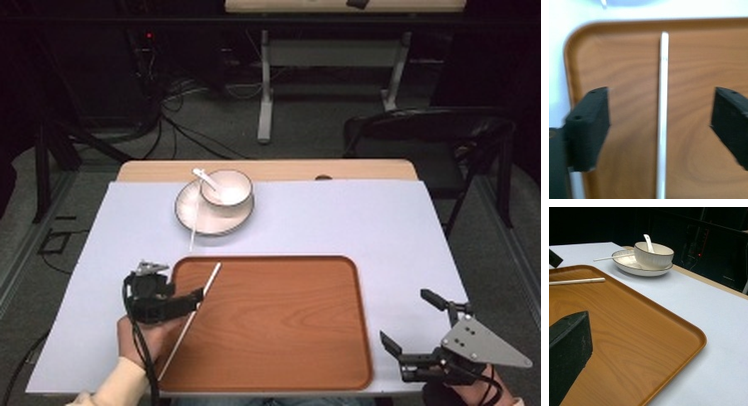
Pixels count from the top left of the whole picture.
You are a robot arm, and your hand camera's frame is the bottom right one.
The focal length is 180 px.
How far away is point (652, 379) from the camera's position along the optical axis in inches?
8.95

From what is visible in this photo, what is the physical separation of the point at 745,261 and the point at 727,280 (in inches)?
11.42

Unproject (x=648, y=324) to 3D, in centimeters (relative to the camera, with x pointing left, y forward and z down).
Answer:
(0.0, 32.3, 3.2)

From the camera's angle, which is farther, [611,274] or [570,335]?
[611,274]

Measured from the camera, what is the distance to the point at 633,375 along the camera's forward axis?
9.02 inches

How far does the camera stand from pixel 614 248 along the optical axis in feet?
2.354

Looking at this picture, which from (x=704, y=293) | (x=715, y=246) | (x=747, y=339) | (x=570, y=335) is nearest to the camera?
(x=570, y=335)

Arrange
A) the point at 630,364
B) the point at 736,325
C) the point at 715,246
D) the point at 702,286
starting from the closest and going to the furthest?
the point at 630,364 < the point at 736,325 < the point at 702,286 < the point at 715,246

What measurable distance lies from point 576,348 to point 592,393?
6.08 inches

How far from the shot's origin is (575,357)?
7.6 centimetres

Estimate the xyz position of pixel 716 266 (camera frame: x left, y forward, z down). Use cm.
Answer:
(-83.4, 213.3, -49.0)

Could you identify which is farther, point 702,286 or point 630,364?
point 702,286

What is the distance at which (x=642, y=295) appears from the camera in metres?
0.386

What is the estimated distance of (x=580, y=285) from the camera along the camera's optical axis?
1.360 ft

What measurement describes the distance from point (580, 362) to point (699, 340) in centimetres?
25.2

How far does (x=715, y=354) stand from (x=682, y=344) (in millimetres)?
55

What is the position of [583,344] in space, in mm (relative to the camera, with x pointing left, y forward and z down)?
(28, 81, 16)

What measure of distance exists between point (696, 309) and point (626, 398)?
0.831 ft

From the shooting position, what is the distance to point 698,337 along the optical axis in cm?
30.5

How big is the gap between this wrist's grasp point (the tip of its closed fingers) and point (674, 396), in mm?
144

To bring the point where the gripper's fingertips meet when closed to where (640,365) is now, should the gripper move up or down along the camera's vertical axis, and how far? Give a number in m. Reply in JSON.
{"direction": "down", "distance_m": 0.073}

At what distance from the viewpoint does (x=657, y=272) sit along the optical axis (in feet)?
1.587

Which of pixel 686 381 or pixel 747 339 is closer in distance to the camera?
pixel 686 381

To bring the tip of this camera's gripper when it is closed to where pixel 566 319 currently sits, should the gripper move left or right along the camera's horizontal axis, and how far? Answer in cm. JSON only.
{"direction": "left", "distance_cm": 5.2}

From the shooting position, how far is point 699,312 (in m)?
0.385

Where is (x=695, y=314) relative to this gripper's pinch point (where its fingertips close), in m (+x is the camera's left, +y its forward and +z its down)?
(-0.083, 0.267, 0.010)

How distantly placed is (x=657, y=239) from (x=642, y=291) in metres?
2.141
